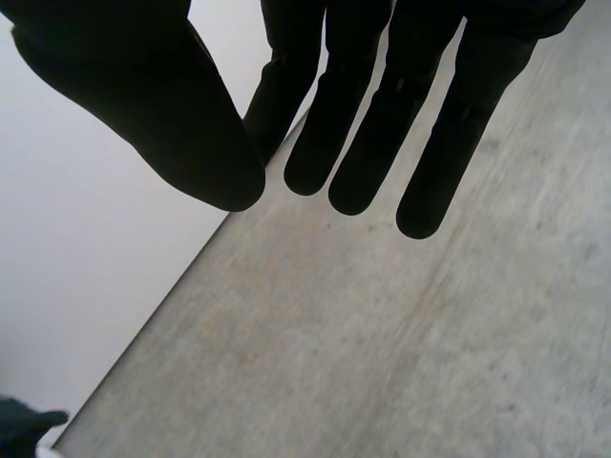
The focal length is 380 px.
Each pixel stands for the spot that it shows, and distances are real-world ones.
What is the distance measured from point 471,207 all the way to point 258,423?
572 millimetres

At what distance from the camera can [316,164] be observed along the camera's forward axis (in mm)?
140

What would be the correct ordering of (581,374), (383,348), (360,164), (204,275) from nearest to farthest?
(360,164), (581,374), (383,348), (204,275)

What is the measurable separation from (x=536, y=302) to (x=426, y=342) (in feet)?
0.600

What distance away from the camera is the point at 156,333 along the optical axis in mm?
905

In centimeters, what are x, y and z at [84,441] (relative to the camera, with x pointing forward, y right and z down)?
(82.8, -48.4, 47.9)

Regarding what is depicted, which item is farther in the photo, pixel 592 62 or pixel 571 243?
pixel 592 62

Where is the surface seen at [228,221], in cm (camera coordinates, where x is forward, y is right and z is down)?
(100.4, -19.6, -1.1)

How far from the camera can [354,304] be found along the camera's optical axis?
2.392ft

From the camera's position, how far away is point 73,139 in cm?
66.5

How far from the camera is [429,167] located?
0.409 ft

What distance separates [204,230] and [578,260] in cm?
78.3

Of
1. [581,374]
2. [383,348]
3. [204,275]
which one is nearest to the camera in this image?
[581,374]

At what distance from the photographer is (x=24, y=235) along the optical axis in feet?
2.150

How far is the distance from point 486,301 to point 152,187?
27.31 inches

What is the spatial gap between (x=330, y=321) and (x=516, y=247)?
360 mm

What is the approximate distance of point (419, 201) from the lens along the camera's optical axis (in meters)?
0.126

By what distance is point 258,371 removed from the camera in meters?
0.741

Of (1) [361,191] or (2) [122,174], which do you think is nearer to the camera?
(1) [361,191]

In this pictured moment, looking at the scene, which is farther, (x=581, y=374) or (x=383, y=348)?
(x=383, y=348)

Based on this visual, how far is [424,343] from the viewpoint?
0.636 meters

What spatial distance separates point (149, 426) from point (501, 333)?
0.707m

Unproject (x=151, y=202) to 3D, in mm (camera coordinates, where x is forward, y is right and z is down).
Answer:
(825, -331, -51)
